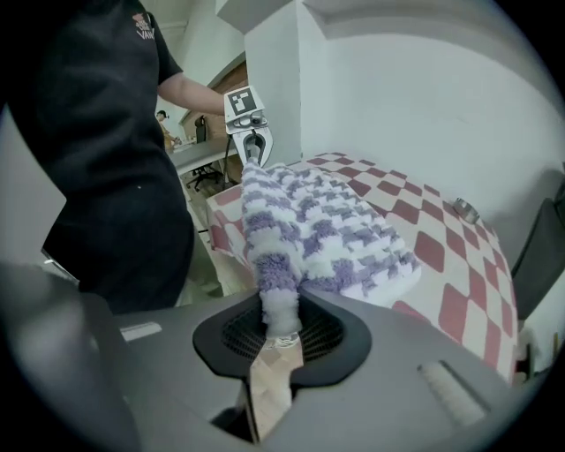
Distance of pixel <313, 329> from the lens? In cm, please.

about 7.2 centimeters

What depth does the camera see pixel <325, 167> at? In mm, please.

about 435 millimeters

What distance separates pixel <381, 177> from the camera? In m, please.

about 0.375 meters

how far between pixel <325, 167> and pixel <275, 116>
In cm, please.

about 41.8 centimeters

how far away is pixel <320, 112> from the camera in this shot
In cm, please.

about 51.3 centimeters

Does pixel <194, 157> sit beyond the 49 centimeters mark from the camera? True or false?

true

